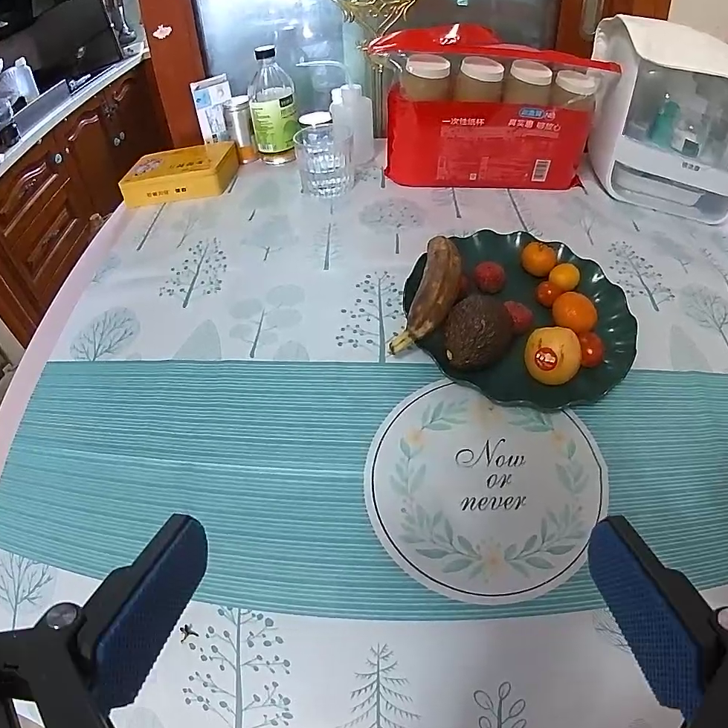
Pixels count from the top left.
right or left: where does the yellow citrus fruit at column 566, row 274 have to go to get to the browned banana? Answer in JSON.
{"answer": "left"}
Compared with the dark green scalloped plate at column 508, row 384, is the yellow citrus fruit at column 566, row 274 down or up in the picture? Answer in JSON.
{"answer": "up"}
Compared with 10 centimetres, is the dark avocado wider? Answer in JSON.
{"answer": false}
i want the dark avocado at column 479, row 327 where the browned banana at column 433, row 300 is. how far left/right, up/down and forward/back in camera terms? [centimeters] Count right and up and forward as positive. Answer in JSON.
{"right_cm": -3.7, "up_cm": 2.5, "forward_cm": 1.6}
